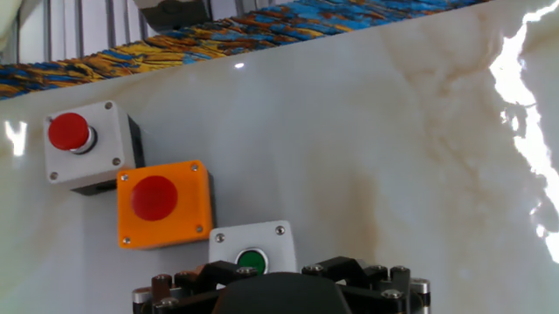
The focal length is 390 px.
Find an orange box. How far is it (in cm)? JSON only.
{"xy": [164, 202], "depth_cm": 34.4}
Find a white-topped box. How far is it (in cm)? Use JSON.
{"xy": [83, 143], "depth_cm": 35.6}
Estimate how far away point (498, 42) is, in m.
0.468
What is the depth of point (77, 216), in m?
0.429
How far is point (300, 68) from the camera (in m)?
0.469
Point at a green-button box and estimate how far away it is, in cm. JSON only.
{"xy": [251, 253], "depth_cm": 33.1}
